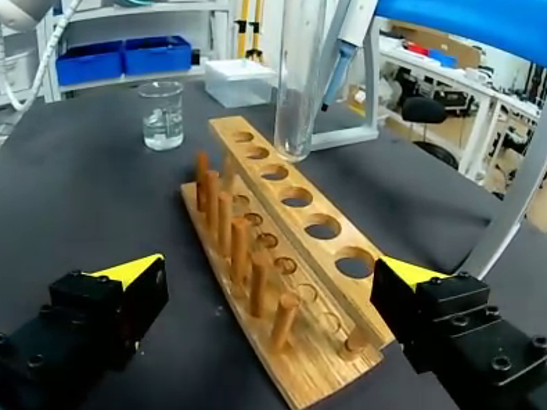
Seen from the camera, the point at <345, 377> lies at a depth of 16 cm.
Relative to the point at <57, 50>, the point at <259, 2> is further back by 39 cm.
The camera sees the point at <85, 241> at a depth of 24 cm.
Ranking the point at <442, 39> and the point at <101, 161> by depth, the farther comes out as the point at <442, 39>.
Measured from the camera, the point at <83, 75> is 130 cm away.
